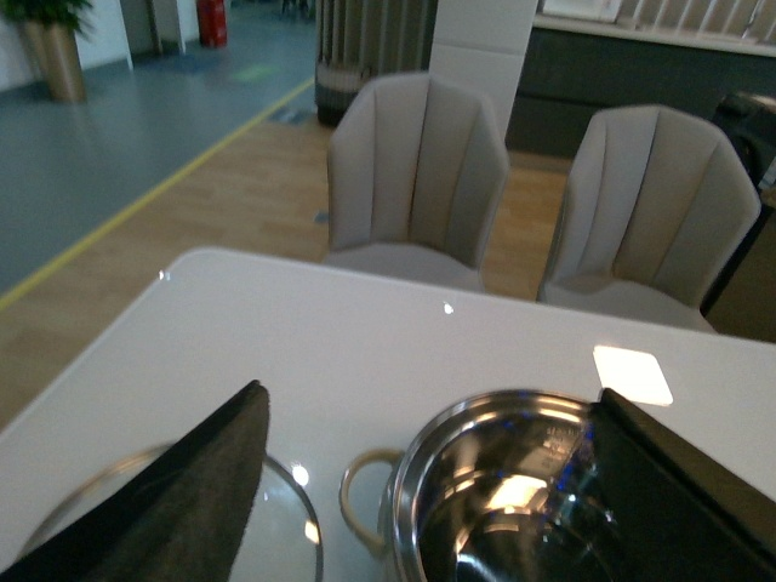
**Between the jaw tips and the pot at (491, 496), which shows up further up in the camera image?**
the jaw tips

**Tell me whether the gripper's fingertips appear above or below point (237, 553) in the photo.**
above

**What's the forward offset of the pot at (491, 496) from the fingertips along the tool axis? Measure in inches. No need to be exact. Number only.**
7

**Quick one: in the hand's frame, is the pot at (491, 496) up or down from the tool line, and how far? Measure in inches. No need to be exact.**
down by 11

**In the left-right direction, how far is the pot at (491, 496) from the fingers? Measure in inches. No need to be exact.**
right by 3

